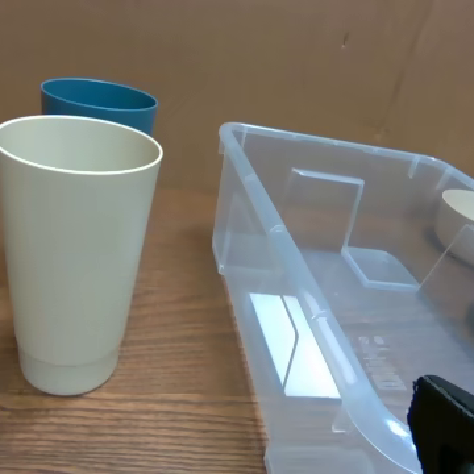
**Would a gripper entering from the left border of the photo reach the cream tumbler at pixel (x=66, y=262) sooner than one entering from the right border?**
Yes

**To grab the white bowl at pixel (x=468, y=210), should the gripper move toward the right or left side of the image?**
Right

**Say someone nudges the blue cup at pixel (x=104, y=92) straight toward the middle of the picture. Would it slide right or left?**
Right

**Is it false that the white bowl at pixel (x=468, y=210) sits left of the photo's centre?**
Yes

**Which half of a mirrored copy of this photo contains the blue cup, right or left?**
Right

